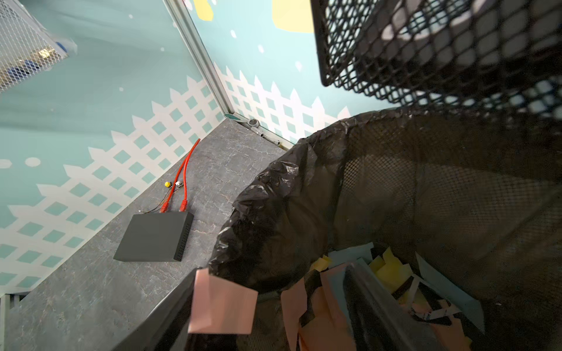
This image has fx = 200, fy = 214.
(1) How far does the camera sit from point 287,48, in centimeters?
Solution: 35.5
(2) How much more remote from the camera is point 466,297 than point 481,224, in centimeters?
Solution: 5.0
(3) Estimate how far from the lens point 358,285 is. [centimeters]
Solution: 8.2
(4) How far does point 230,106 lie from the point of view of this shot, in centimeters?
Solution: 68.5
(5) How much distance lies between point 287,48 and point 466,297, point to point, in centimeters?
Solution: 41.5
